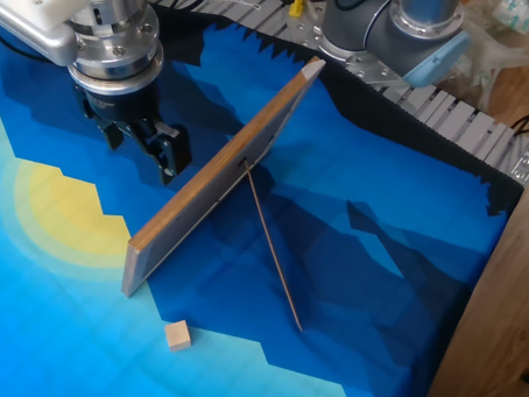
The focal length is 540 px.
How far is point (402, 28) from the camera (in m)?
0.83
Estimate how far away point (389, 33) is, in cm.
87.2
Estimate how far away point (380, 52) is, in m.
0.91
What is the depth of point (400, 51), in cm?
87.0
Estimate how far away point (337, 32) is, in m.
0.97
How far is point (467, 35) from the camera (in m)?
0.85
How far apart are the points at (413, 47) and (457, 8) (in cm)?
8.5
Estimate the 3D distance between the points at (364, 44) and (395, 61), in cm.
7.1
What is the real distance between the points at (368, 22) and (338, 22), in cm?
6.7
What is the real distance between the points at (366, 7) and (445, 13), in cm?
15.2
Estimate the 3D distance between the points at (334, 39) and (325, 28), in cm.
3.0
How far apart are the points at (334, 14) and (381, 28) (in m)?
0.10
